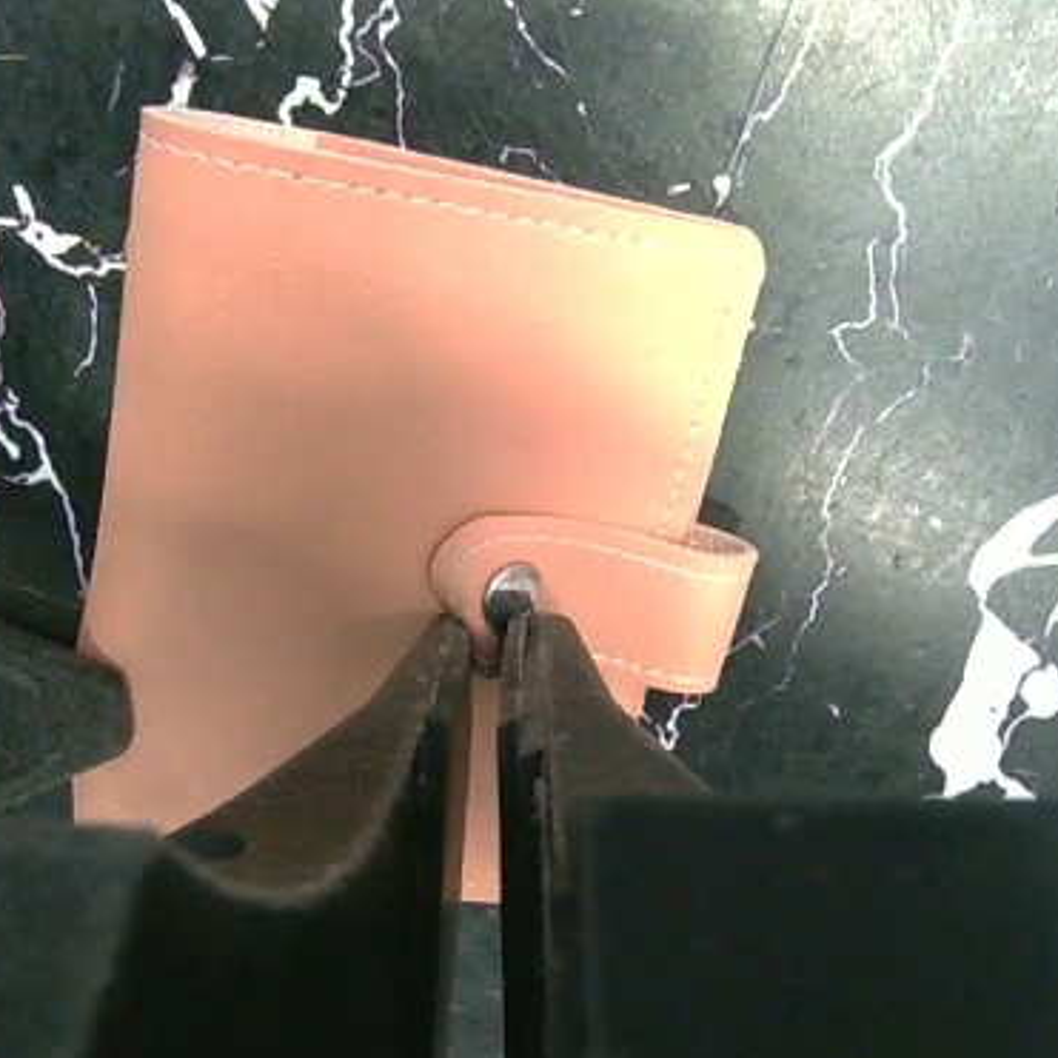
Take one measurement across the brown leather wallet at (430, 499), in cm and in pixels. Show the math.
Actual span ≈ 8.1 cm
Opposite edges: (108, 461), (726, 534)
Apparent span = √((726 − 108)² + (534 − 461)²) = 622 px
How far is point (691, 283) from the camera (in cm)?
13.5
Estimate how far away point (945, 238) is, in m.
0.143
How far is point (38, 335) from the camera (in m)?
0.155
